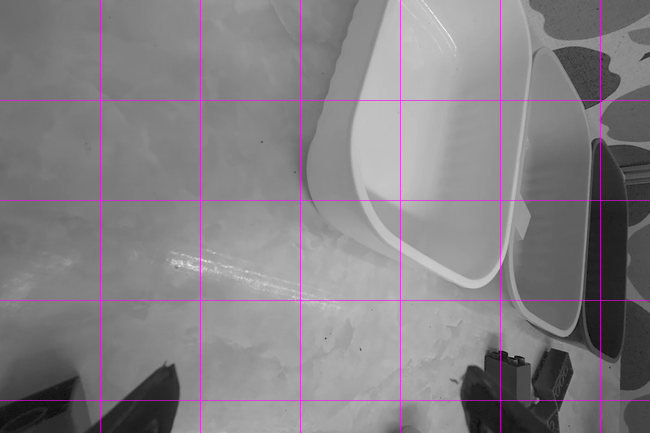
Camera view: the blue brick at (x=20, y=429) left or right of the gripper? left
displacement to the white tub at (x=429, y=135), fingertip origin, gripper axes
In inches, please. right by 4.2 / up by 0.9 / forward by 8.6
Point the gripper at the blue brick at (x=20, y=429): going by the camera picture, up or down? down
